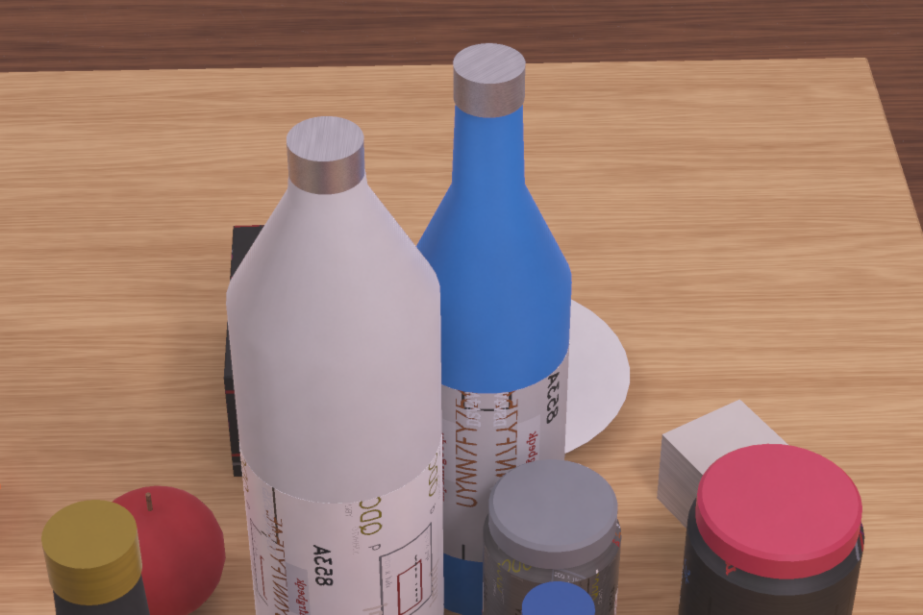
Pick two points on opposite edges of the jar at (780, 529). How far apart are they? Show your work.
Real span ≈ 7.7 cm
Edge pixels: (686, 529), (862, 529)
Span in the image = 862 - 686 = 176 px
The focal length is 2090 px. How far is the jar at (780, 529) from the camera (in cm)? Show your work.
Distance = focal length × real span / span in the image = 2090 × 7.7 / 176 = 91.4 cm
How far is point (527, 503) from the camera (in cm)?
93.2
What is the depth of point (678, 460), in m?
1.058
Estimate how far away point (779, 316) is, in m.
1.205
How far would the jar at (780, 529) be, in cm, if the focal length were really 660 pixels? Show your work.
Distance = focal length × real span / span in the image = 660 × 7.7 / 176 = 28.9 cm
